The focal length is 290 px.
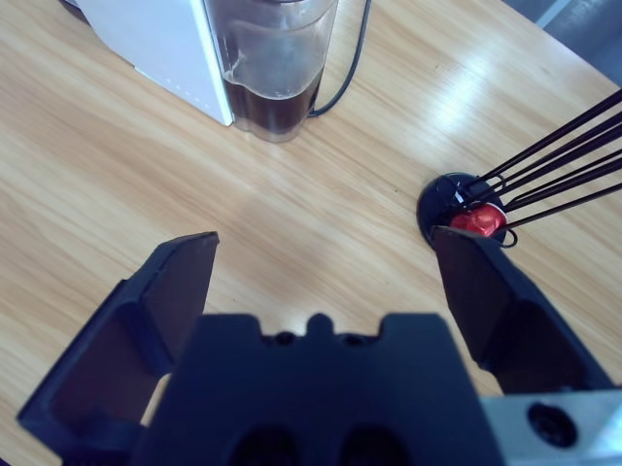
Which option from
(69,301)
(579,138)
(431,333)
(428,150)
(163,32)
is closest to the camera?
(431,333)

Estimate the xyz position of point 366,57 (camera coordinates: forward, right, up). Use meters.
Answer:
(0.369, 0.061, 0.242)

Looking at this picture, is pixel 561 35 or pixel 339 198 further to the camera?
pixel 561 35

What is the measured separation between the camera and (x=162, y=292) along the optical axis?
0.078m

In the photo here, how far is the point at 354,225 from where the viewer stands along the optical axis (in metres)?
0.326

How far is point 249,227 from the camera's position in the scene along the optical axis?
307 mm

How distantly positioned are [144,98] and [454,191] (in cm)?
36.7

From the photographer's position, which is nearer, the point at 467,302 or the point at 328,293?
the point at 467,302

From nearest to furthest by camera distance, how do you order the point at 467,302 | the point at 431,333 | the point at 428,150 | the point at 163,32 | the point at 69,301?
the point at 431,333, the point at 467,302, the point at 163,32, the point at 69,301, the point at 428,150

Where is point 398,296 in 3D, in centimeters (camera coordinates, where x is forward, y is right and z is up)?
(32.0, 8.8, -5.5)

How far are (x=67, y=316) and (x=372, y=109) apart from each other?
393 millimetres

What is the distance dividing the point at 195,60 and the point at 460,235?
25.4 centimetres

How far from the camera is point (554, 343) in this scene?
6.7 cm

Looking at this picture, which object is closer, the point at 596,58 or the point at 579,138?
the point at 579,138

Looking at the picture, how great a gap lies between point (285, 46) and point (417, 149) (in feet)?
0.700

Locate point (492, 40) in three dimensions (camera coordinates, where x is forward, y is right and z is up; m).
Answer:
(0.407, 0.248, 0.297)

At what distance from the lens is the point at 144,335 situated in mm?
74

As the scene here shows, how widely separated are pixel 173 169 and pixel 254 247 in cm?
11.9

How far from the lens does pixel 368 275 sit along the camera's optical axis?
1.044 ft

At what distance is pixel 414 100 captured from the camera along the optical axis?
36.8 centimetres

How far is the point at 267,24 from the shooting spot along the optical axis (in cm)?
18.2

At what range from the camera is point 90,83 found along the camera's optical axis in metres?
0.308

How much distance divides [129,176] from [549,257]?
494 mm
